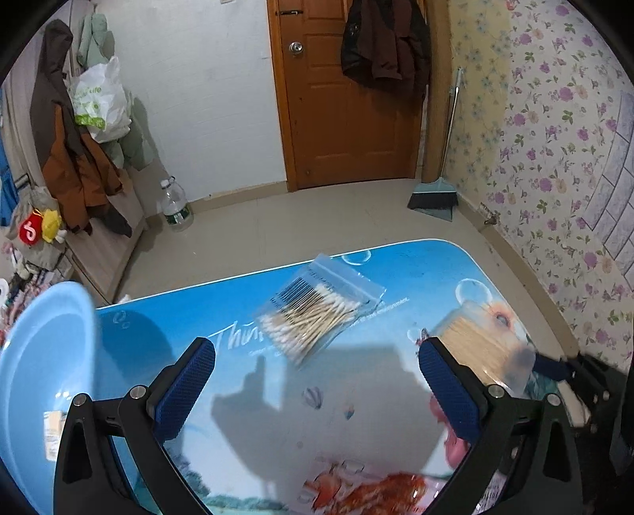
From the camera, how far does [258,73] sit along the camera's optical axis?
0.952 metres

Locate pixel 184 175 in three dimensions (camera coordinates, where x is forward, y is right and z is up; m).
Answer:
(1.256, -0.807, 0.572)

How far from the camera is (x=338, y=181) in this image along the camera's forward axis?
1532 millimetres

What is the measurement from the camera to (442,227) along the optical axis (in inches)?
47.06

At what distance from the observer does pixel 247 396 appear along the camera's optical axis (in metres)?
0.171

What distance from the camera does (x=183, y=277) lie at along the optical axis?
106.4 centimetres

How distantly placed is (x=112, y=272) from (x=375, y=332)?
131.4 centimetres

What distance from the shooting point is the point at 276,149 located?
1305 mm

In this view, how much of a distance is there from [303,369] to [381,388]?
6.5 cm

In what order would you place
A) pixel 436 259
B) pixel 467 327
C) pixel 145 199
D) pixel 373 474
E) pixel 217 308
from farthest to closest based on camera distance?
pixel 145 199 → pixel 436 259 → pixel 217 308 → pixel 467 327 → pixel 373 474

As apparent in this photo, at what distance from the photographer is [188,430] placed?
146 millimetres

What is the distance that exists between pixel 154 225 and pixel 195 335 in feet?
5.205

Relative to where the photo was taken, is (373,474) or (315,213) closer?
(373,474)

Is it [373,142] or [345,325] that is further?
[373,142]

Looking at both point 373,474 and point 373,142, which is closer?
point 373,474

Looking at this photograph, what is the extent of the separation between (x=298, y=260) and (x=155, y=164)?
1067 millimetres

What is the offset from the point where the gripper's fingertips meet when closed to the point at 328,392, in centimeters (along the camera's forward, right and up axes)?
(4.1, 1.0, -6.1)

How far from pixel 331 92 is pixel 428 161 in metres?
0.765

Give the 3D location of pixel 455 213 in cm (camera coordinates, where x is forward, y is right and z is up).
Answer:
(127.7, 84.4, 33.4)

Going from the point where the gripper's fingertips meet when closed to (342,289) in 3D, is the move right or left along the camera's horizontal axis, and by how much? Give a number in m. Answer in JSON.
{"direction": "right", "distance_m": 0.023}

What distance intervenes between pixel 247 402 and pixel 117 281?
128.5 centimetres

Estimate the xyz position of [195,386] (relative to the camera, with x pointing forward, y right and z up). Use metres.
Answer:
(0.084, -0.050, -0.049)

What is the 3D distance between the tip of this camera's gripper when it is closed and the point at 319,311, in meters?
0.072

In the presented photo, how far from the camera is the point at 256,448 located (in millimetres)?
140

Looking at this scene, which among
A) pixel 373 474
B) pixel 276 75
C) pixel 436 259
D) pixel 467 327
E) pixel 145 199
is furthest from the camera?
pixel 145 199

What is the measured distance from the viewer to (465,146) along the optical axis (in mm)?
1090

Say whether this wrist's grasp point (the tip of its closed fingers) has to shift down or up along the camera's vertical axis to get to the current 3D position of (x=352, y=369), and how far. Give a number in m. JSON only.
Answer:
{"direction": "down", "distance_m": 0.047}
